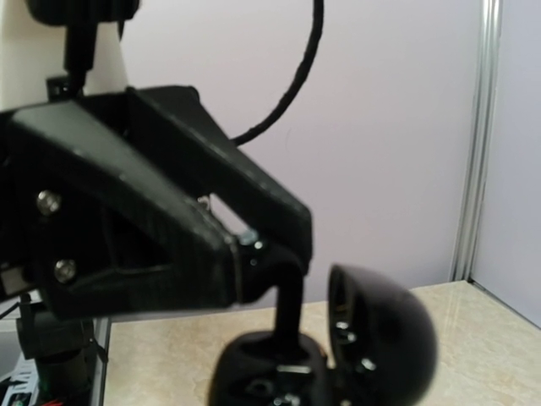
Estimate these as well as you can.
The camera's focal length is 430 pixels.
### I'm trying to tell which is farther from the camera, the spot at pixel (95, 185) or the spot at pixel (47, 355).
spot at pixel (47, 355)

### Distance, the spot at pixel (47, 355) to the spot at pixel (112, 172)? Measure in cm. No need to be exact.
47

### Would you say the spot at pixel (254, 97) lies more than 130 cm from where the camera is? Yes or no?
no

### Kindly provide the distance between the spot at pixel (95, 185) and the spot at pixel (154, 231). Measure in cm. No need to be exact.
2

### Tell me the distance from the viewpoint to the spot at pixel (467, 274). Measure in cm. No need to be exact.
91

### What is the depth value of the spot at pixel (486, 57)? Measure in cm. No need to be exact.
78

